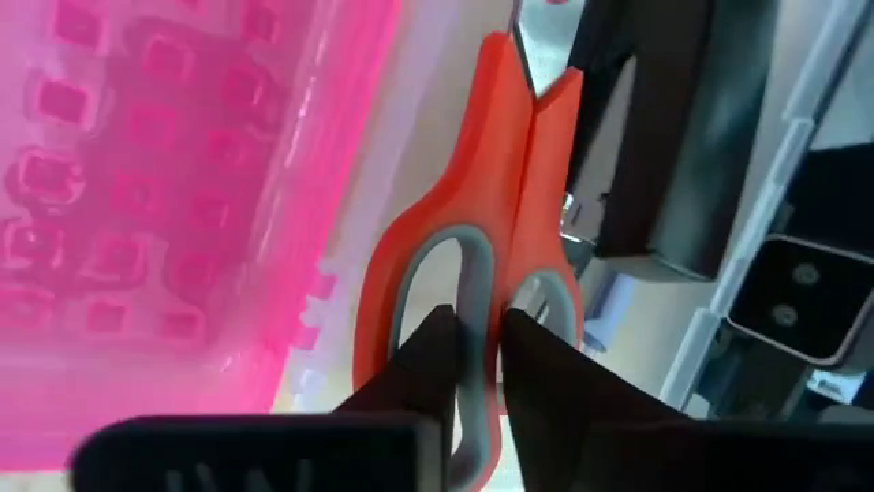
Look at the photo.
- What is the fingertip distance to the scissors?
- Around 3.5 cm, I'd say.
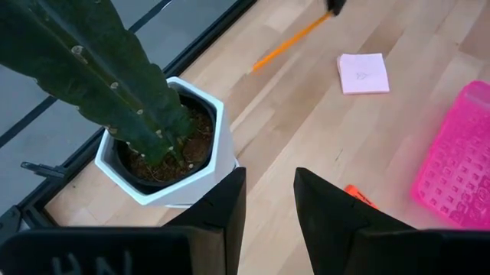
- What is the fingertip distance to the pink notepad seen at column 361, row 67?
- Around 40.1 cm, I'd say.
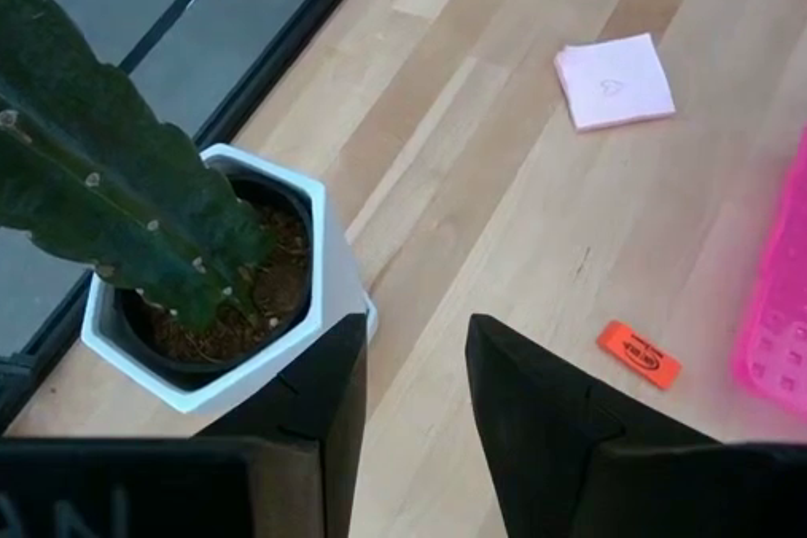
- What is the fingertip distance to the pink notepad seen at column 610, row 70?
- Around 40.1 cm, I'd say.
